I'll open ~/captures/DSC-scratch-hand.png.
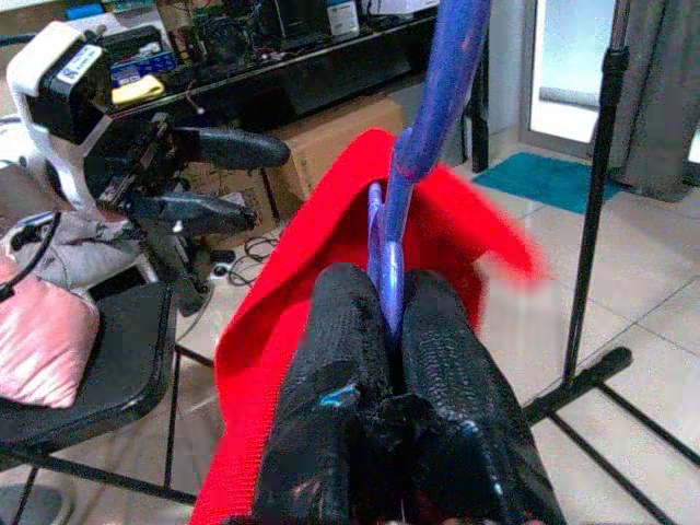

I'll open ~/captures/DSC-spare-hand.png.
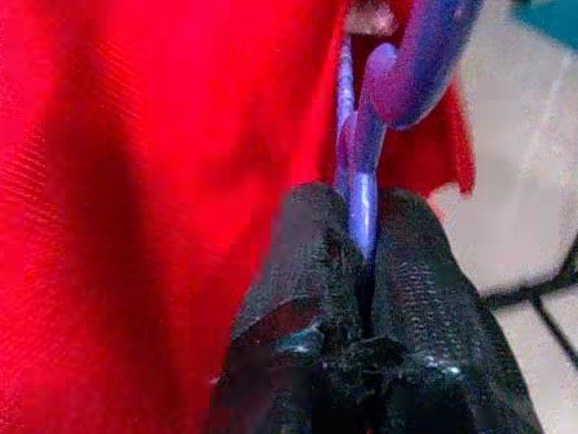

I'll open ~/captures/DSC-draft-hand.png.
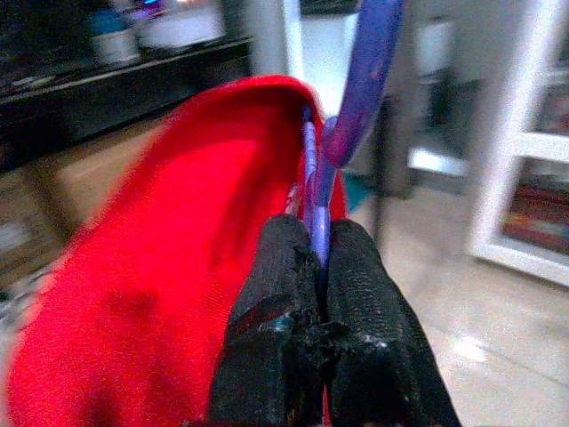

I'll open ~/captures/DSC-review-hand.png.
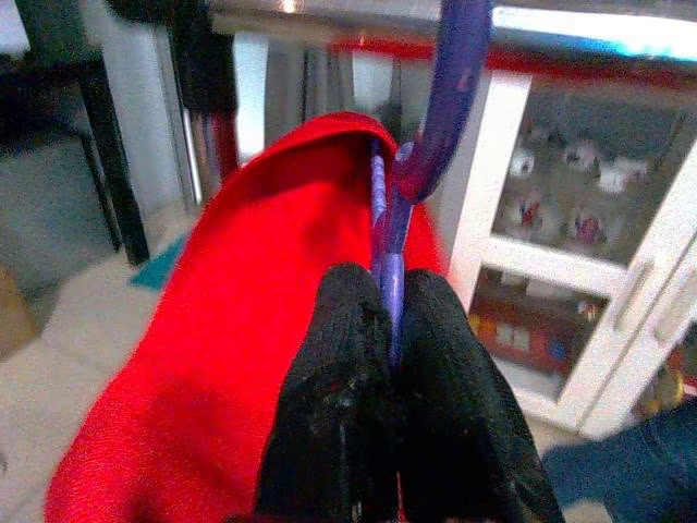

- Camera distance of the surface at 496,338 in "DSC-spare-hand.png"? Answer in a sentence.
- The surface at 496,338 in "DSC-spare-hand.png" lies at roughly 62 millimetres from the camera.
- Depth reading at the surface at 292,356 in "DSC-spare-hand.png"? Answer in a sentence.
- From the lens, the surface at 292,356 in "DSC-spare-hand.png" is about 58 millimetres away.
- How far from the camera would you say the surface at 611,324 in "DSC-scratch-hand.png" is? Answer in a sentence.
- Relative to the camera, the surface at 611,324 in "DSC-scratch-hand.png" sits at a depth of 1065 millimetres.
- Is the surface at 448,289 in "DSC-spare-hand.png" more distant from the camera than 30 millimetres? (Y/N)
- Y
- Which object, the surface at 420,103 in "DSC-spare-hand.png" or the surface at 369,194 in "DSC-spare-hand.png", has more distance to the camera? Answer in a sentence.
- Comparing the surface at 369,194 in "DSC-spare-hand.png" and the surface at 420,103 in "DSC-spare-hand.png", the more distant object is the surface at 369,194 in "DSC-spare-hand.png".
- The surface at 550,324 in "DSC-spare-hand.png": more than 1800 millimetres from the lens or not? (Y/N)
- N
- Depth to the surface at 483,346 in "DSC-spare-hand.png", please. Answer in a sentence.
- In camera coordinates, the surface at 483,346 in "DSC-spare-hand.png" has a depth of 59 millimetres.
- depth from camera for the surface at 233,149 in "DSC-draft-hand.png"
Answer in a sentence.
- From the lens, the surface at 233,149 in "DSC-draft-hand.png" is about 155 millimetres away.
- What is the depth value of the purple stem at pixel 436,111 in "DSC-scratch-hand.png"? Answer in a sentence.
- The estimated depth of the purple stem at pixel 436,111 in "DSC-scratch-hand.png" from the camera is 61 millimetres.
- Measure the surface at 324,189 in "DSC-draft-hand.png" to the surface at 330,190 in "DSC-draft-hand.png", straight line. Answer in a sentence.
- A string stretched from the surface at 324,189 in "DSC-draft-hand.png" to the surface at 330,190 in "DSC-draft-hand.png" would measure 2 millimetres.
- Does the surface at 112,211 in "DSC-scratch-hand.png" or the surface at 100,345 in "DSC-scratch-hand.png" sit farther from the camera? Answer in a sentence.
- In terms of distance to the camera, between the surface at 112,211 in "DSC-scratch-hand.png" and the surface at 100,345 in "DSC-scratch-hand.png" the larger belongs to the surface at 100,345 in "DSC-scratch-hand.png".
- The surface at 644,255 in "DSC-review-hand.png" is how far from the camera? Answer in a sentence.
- The distance from the camera to the surface at 644,255 in "DSC-review-hand.png" is 713 millimetres.
